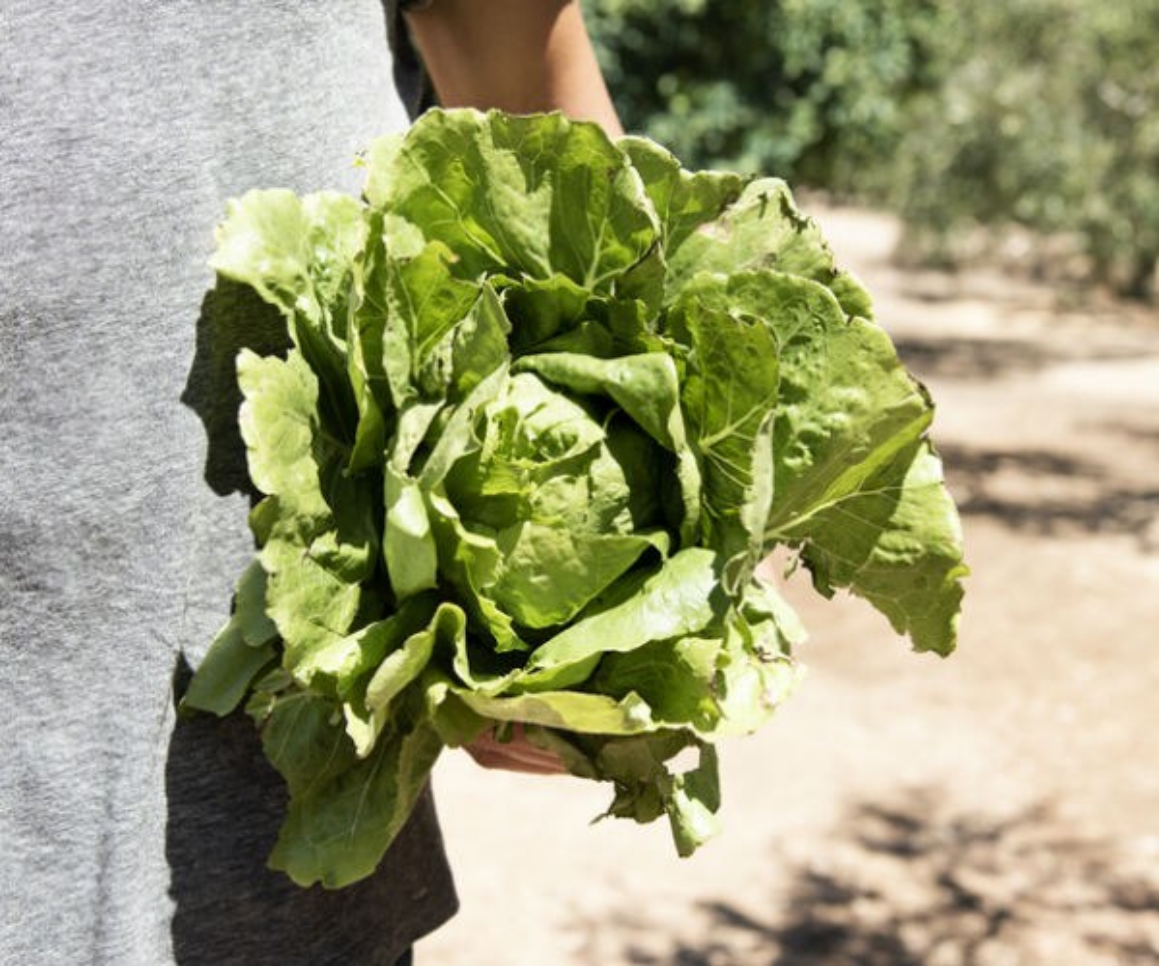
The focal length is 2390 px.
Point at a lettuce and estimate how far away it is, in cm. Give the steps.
Location: (551, 470)
Edge pixels: (197, 708), (835, 267)
Apparent span = √((835 − 197)² + (708 − 267)²) = 776 px
Real span ≈ 32.7 cm
Depth = focal length × real span ÷ apparent span = 2390 × 32.7 ÷ 776 = 100.7 cm
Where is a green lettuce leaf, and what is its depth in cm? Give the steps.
Location: (520, 196)
Edge pixels: (371, 157), (657, 232)
Apparent span = √((657 − 371)² + (232 − 157)²) = 296 px
Real span ≈ 12.7 cm
Depth = focal length × real span ÷ apparent span = 2390 × 12.7 ÷ 296 = 102.5 cm
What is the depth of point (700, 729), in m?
0.977
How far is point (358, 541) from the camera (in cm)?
99.4
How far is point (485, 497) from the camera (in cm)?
100.1
